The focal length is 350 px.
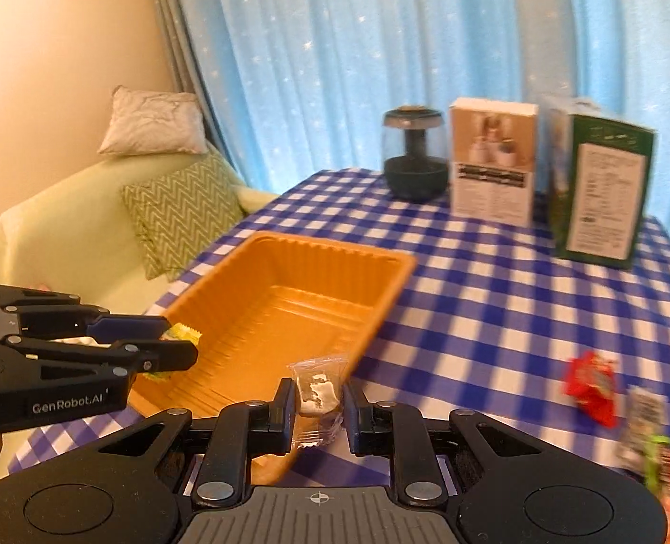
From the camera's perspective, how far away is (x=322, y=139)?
3.605ft

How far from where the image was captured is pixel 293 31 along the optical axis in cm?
89.6

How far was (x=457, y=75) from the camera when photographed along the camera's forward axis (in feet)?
2.324

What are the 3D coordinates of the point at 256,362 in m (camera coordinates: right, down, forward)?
(-0.082, 0.094, 0.359)

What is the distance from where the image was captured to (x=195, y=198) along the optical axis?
3.959 feet

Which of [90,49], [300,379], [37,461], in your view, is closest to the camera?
[300,379]

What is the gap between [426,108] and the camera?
1.876ft

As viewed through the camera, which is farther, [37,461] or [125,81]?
[125,81]

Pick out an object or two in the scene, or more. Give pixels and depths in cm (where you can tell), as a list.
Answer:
- clear-wrapped brown snack [318,393]
- zigzag cushion [179,211]: 117.5 cm

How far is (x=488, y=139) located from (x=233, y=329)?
445 mm

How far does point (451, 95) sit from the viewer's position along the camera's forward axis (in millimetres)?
746

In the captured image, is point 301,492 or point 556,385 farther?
point 556,385

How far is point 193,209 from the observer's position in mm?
1197

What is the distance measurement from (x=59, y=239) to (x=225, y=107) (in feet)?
2.745

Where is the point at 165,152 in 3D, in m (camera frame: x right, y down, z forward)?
(-0.657, -0.483, 1.234)

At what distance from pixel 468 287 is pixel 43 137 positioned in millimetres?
1598

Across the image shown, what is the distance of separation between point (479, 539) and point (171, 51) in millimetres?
1831

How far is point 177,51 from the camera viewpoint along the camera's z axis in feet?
4.175
